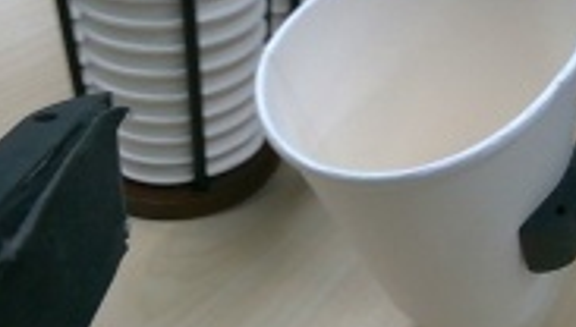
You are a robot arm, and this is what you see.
Is the surface at (369, 48) in front of the surface at (231, 196), as seen from the camera? Answer: yes
Which one is deeper in the image, the surface at (240, 92) or the surface at (288, 61)? Answer: the surface at (240, 92)
Tell me the distance from the camera to the surface at (64, 209). Answer: 8.1 centimeters
How far does the surface at (64, 209) sit from the surface at (527, 275)? Answer: 16.0 centimeters
how far is it the surface at (231, 196) to the surface at (288, 61) Answer: 13.2 centimeters
Depth to the surface at (527, 275), please. Answer: 20.5 centimeters
How far is the surface at (240, 92) located from the surface at (473, 105)? Answer: 11.8 centimeters
